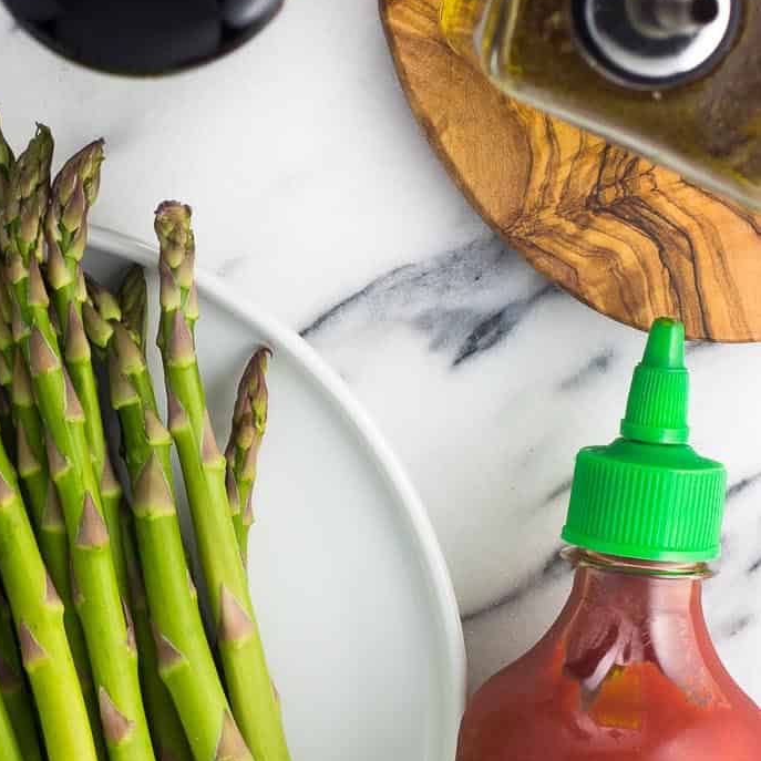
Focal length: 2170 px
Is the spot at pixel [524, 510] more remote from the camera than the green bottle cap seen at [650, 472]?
yes

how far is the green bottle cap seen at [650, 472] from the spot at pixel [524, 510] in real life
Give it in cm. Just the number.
6.4

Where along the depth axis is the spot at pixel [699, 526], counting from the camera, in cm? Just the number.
40.8

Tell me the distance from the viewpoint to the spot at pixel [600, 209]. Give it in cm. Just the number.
45.3

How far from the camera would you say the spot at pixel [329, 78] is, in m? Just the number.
0.458

